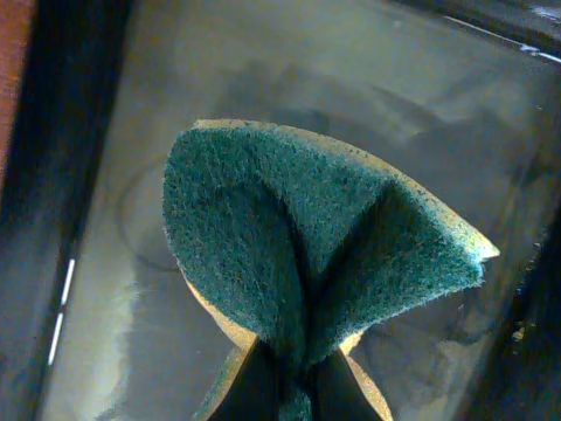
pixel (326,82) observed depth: 0.140 m
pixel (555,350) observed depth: 0.131 m
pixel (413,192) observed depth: 0.076 m
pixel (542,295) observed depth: 0.141 m
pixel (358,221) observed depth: 0.080 m
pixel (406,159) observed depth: 0.144 m
